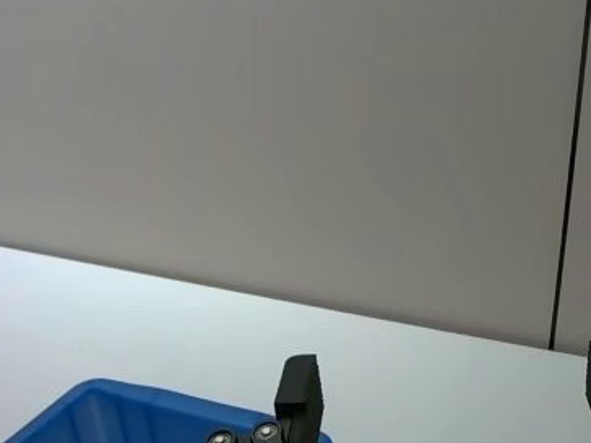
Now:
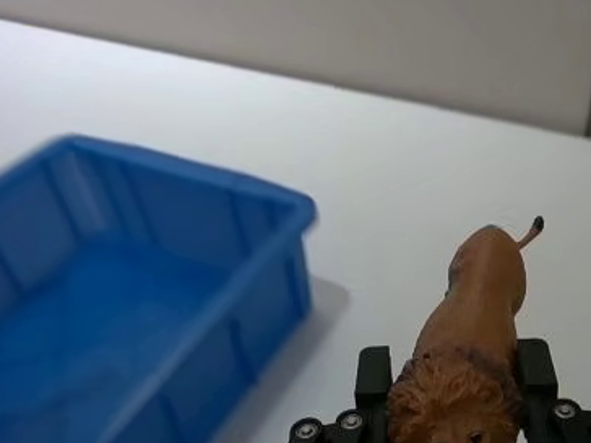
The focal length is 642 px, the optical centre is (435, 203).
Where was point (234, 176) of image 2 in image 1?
[254, 416]
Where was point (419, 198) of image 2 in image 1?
[410, 419]
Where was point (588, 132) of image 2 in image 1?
[551, 345]
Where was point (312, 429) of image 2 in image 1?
on the gripper
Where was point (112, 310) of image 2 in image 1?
out of view
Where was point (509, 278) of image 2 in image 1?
out of view
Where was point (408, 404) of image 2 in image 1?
out of view
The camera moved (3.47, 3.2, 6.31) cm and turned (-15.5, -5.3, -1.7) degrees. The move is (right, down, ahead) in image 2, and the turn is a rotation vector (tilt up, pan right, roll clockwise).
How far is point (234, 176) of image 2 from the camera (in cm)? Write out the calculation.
Same point in image 1: (254, 416)
Lens distortion: small
Corrected for the turn = (254, 416) rotated by (15.5, 5.3, 1.7) degrees = (321, 228)
Disparity in x = 321 - 234 = 87 px
Pixels from centre = 321 - 435 = -114 px
Depth = (focal length * move right - pixels from centre * move ahead) / disparity = (642 * 3.47 - (-114) * 6.31) / 87 = (2227.74 - (-719.34)) / 87 = 2947.08 / 87 = 33.9 cm
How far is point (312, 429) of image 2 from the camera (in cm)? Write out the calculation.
Same point in image 1: it moves with the camera, so can't triangulate
Depth ≈ 14.6 cm
